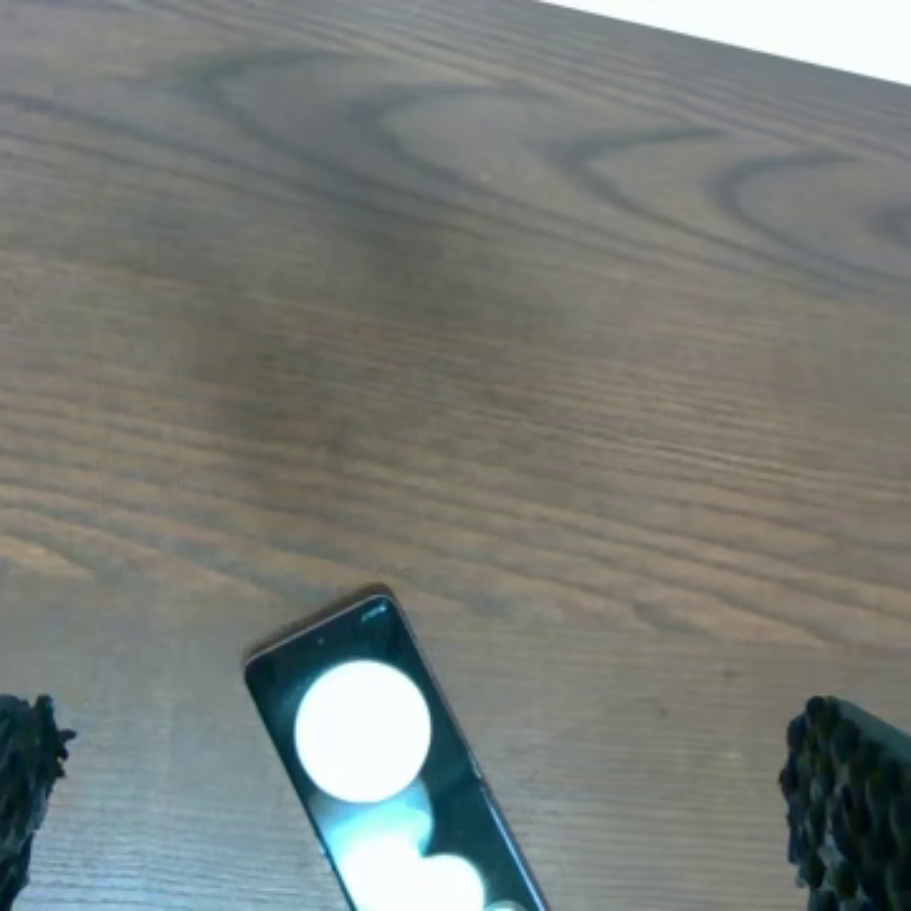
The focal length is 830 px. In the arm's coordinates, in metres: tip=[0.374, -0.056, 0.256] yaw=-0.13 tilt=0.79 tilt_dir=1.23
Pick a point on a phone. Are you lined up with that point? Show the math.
Phone: at (403, 811)
Going straight down, the gripper lands at: (287, 724)
Offset right in the image ≈ 0.050 m
Offset up in the image ≈ -0.033 m
Image right, in the arm's axes = (cos(yaw), sin(yaw)) = (cos(-0.13), sin(-0.13)) = (0.992, -0.130)
Image up, in the arm's axes = (-sin(yaw), cos(yaw)) = (0.130, 0.992)
Move = offset right · image right + offset up · image up = 0.050 · (0.992, -0.130) + (-0.033) · (0.130, 0.992) = (0.045, -0.039) m
Target = tip + move = (0.374, -0.056) + (0.045, -0.039) = (0.419, -0.095) m
Distance to move = √(0.045² + (-0.039)²) = 0.060 m
Lined up (within 0.02 m)? 0.060 ≥ 0.02, so no
